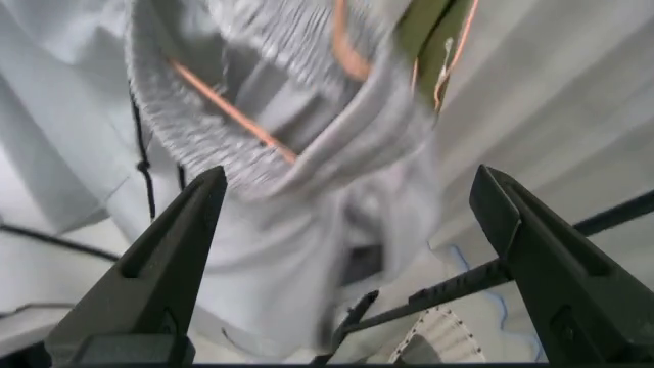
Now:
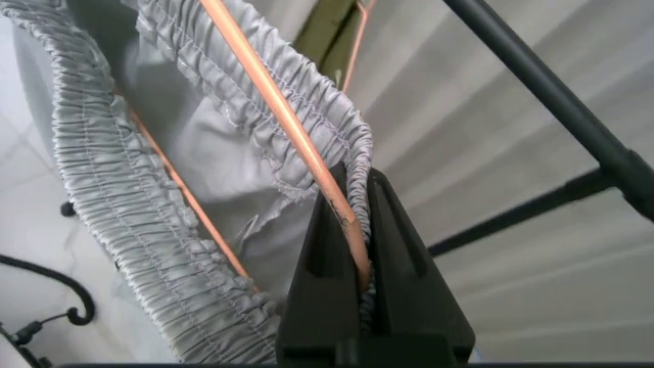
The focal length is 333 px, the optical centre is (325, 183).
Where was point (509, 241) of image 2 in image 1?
[615, 246]
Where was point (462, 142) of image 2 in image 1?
[554, 135]
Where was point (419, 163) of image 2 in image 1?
[502, 160]
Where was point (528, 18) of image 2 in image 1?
out of view
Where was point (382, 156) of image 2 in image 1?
[459, 156]
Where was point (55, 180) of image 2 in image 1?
hidden
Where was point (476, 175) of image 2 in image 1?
[572, 170]
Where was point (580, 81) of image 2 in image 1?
out of view
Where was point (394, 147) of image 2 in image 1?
[473, 145]
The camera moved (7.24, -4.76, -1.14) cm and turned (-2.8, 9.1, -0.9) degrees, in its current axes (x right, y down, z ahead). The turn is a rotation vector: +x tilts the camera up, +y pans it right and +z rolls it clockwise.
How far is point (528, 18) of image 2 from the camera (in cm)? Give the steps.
Same point in image 1: out of view, so can't triangulate
Depth by eye ~ 76.8 cm
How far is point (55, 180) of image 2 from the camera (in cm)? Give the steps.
Same point in image 1: hidden, so can't triangulate
Depth by eye ~ 107.3 cm
